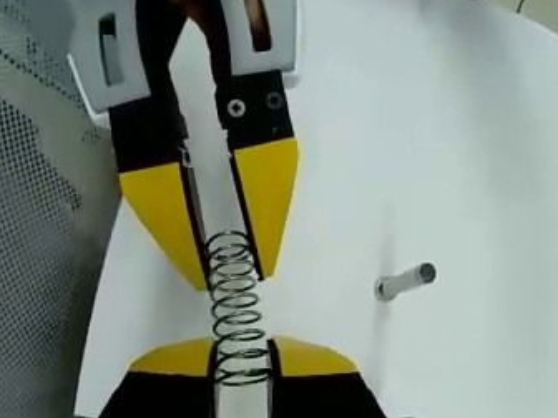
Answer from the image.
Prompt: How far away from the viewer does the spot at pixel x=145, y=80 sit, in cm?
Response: 10.1 cm.

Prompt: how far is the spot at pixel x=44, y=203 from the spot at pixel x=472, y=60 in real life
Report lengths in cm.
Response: 43.0 cm.

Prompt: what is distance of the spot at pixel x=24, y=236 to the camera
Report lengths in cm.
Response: 18.1 cm.

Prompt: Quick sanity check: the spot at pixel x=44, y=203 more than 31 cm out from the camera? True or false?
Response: False.

